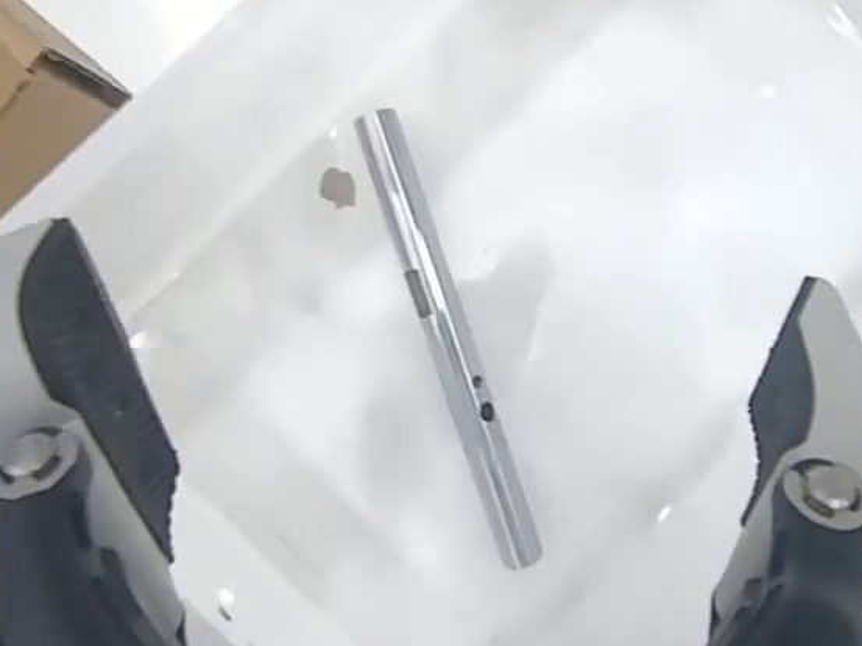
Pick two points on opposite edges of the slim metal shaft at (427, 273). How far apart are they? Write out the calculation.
Real size ≈ 15.6 cm
Edge pixels: (373, 112), (527, 567)
Size in the image = √((527 - 373)² + (567 - 112)²) = 480 px
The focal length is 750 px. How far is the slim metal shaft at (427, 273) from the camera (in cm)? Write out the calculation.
Distance from the camera = focal length · real size / size in the image = 750 · 15.6 / 480 = 24.4 cm
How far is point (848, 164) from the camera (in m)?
0.252
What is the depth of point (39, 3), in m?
0.248
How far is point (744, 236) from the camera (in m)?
0.251
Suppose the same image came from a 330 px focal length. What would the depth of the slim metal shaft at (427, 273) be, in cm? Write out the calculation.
Distance from the camera = focal length · real size / size in the image = 330 · 15.6 / 480 = 10.7 cm
